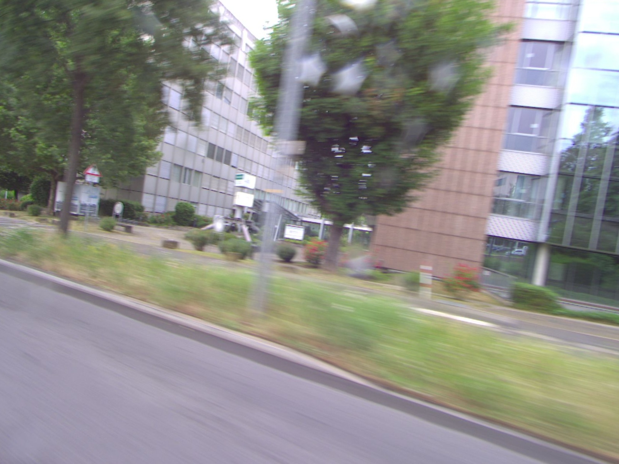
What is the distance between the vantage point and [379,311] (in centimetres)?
559

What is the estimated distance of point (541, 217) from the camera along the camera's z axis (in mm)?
21709

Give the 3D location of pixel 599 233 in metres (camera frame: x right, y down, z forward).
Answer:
(15.19, 0.07, 20.63)

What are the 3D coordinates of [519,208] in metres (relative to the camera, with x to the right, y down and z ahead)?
(12.16, -1.30, 22.64)

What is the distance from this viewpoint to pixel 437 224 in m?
22.3

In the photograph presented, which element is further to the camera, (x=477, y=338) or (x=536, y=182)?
(x=536, y=182)

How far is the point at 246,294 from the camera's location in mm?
6665

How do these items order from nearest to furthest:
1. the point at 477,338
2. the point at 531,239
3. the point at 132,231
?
the point at 477,338
the point at 531,239
the point at 132,231

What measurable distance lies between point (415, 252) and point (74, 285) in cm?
1866

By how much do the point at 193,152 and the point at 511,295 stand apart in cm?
3305

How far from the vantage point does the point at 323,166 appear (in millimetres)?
14727

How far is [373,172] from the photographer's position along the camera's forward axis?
13.9 m

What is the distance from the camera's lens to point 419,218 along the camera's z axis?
2247cm

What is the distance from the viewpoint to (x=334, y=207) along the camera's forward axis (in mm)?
14778

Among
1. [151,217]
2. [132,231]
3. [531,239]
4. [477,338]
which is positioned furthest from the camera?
[151,217]

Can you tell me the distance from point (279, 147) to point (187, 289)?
8.81 ft

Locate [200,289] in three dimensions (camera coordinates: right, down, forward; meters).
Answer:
(-1.83, 0.93, 6.31)

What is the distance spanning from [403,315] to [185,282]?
3.54m

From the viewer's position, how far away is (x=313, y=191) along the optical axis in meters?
15.9

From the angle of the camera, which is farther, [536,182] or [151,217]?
[151,217]

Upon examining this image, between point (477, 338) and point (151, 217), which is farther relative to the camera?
point (151, 217)

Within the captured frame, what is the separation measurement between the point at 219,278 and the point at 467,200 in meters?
18.7

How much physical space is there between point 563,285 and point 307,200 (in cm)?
1627
